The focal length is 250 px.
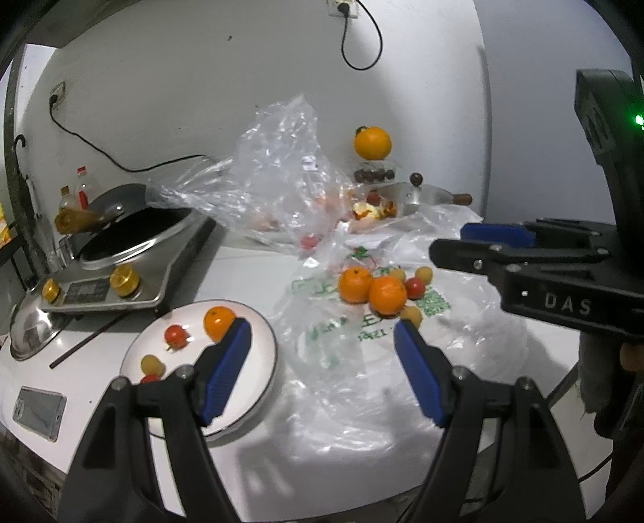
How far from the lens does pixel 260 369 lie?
0.687 feet

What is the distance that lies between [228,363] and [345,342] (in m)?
0.179

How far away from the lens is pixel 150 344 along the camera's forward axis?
0.731 feet

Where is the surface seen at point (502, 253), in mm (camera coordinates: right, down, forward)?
(82, -3, 90)

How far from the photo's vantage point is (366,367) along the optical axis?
215 mm

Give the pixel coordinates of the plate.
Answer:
(258, 386)

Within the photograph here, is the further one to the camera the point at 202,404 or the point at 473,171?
the point at 473,171

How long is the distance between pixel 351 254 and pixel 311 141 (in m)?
0.229

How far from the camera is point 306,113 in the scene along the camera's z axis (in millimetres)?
391

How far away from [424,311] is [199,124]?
685mm

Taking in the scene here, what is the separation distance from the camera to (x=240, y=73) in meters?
0.501

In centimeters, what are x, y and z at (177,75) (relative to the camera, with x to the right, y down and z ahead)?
(-39.9, -51.3, 45.4)

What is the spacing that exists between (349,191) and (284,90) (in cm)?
34.7

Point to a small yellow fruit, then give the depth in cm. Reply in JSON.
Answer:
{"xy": [151, 363], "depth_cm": 19.2}

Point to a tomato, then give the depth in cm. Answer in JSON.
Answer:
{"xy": [175, 336], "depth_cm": 23.0}

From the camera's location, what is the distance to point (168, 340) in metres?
0.226

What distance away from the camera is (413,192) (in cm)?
47.6

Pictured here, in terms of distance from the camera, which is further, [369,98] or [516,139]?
[369,98]

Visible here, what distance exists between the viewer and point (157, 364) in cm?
19.7

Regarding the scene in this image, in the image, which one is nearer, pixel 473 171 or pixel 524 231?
pixel 524 231
